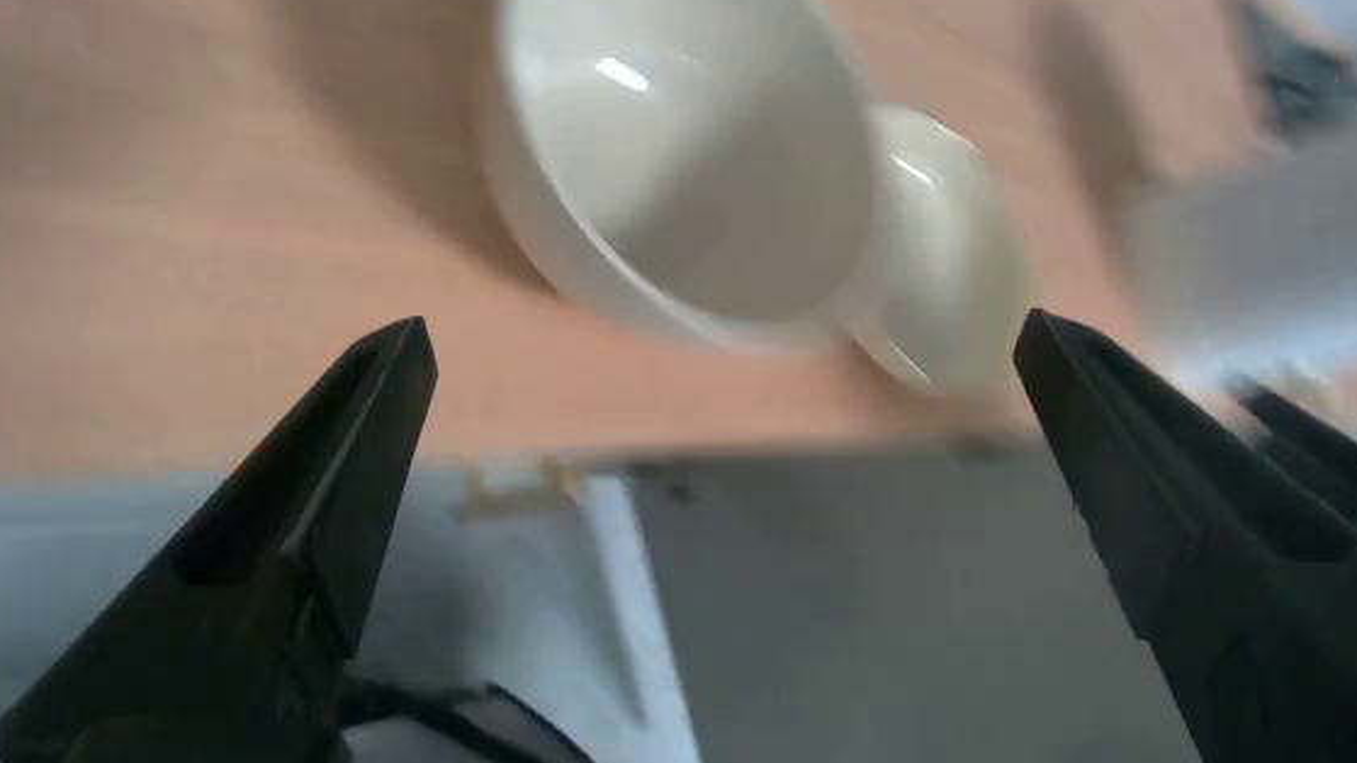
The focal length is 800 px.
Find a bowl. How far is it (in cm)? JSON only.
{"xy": [942, 331], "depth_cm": 40.7}
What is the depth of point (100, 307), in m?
0.185
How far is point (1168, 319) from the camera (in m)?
0.525
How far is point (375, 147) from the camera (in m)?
0.238
